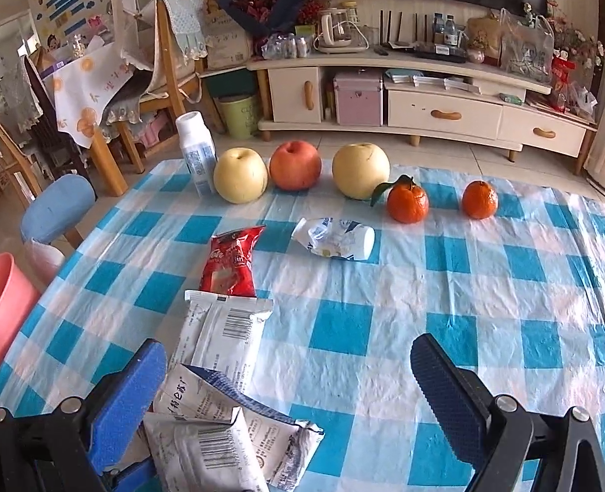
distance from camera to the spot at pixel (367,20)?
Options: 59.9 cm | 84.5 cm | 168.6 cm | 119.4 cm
119.4 cm
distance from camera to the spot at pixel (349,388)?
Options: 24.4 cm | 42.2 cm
24.4 cm
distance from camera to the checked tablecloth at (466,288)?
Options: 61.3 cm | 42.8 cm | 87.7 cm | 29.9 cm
29.9 cm
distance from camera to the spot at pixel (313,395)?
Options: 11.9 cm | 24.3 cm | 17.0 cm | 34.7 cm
24.3 cm
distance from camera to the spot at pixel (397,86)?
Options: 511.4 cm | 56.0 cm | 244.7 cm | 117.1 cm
117.1 cm
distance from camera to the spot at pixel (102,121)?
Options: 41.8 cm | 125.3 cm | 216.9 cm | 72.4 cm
125.3 cm
